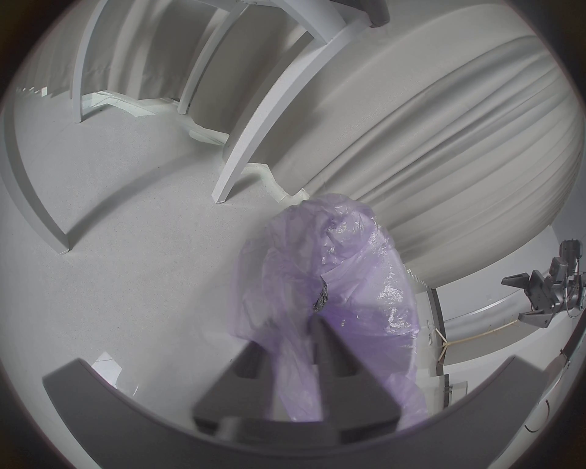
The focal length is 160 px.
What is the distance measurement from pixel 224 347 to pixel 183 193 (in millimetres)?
319

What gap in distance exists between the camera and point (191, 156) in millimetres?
343

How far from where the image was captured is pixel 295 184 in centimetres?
45.6

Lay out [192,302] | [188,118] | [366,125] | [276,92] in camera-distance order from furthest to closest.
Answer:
[188,118], [366,125], [192,302], [276,92]

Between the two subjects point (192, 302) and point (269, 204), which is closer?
point (192, 302)

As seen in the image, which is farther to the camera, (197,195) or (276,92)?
(197,195)

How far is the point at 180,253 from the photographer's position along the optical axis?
249mm

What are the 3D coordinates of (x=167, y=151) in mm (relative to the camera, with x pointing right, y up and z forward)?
(-313, 208, 299)

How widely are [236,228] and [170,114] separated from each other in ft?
1.444

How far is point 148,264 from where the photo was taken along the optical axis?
20.5cm

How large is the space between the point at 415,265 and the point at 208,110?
5.121 feet

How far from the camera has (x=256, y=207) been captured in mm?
424

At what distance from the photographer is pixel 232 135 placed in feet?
1.157

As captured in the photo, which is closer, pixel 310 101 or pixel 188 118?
pixel 310 101

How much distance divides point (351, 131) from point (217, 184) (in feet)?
1.080

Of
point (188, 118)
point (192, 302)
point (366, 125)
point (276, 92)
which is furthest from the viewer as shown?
point (188, 118)

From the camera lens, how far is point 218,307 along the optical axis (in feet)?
0.835

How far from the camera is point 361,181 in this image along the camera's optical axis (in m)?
0.425

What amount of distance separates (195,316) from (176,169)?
12.74 inches

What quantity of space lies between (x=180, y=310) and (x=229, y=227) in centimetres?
19.6

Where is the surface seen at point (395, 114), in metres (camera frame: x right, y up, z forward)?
(0.278, 0.328, 0.315)

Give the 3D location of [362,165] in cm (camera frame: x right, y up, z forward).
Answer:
(19.1, 19.3, 39.4)

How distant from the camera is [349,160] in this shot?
426 millimetres
